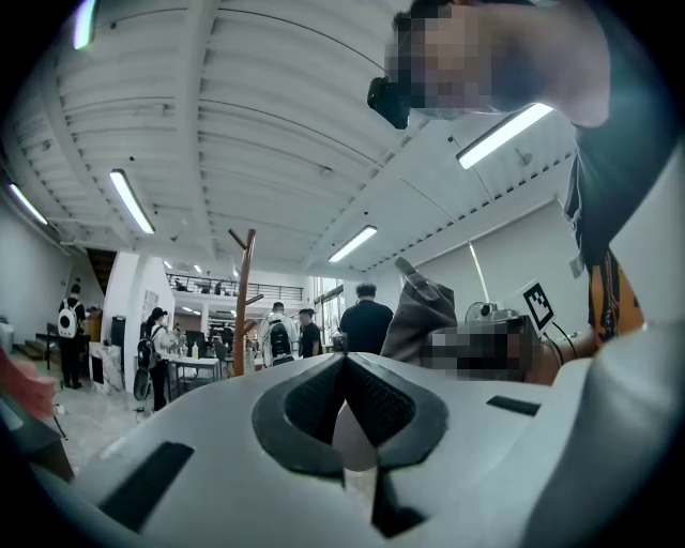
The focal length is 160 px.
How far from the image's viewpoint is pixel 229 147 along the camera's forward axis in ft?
3.755

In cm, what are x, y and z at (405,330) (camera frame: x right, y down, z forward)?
(7.0, 6.7, 17.5)

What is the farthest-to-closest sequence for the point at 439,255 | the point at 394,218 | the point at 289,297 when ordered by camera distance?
the point at 289,297, the point at 439,255, the point at 394,218

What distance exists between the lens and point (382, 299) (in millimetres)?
4218

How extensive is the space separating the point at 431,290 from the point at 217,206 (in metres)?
2.680

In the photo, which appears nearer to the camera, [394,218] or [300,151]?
[300,151]

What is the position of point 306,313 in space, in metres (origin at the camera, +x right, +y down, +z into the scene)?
(-0.661, 0.714, 2.747)

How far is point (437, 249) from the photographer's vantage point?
3.045 meters

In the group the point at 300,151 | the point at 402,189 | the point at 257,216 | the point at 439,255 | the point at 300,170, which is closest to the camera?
the point at 300,151

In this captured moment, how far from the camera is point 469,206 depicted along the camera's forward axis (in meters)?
2.240

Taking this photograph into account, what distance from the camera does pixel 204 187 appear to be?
1.499m

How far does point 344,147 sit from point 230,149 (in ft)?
3.740

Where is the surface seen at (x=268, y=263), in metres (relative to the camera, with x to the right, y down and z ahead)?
(-1.765, -0.201, 3.535)

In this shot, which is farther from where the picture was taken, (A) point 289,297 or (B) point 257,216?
(A) point 289,297

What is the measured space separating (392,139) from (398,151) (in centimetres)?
14.9

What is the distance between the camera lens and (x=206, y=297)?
17.362ft

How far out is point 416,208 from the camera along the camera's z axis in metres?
2.323

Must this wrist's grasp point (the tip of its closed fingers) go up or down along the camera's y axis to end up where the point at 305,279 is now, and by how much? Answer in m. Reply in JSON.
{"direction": "down", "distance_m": 0.215}

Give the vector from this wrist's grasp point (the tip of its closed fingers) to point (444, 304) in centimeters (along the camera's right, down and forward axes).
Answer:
(11.9, -1.3, 7.4)

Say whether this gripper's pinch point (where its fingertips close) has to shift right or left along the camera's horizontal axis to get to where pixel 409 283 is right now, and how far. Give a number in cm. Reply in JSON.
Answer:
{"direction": "right", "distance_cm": 7.5}

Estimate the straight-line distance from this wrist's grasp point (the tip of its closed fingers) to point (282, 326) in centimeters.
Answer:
219.1

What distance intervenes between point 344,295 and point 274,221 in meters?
2.975

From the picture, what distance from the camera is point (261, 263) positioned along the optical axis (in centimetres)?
346.7

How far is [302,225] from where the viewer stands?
2539 millimetres

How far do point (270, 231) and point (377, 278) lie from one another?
9.649 ft

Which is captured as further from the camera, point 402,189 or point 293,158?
point 402,189

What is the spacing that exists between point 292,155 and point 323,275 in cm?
299.6
